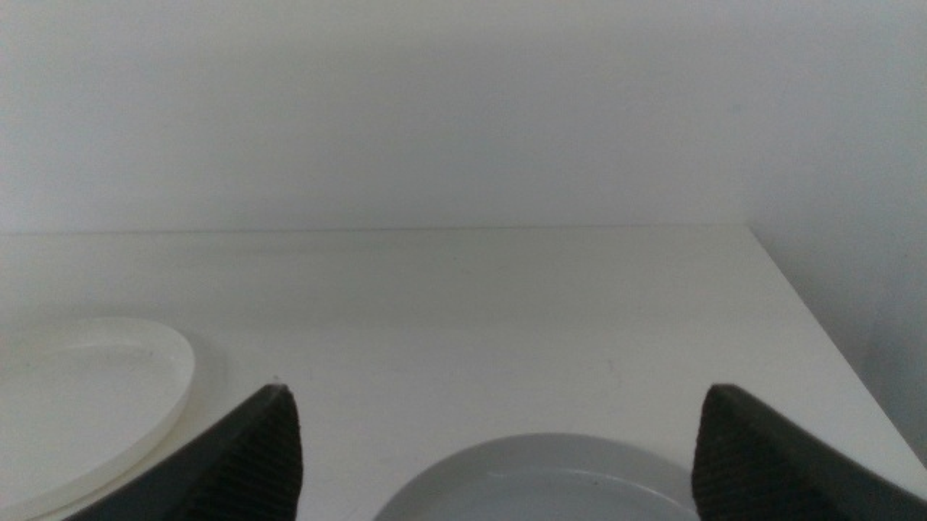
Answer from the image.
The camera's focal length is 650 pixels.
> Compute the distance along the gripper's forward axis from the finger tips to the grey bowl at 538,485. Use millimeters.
Approx. 181 millimeters.
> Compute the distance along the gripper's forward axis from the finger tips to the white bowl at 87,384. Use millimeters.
Approx. 278 millimeters.
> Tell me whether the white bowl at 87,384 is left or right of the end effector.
Left, judging by the image.
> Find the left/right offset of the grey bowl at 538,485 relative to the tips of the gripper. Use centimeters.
Best guess: 3 centimeters right.
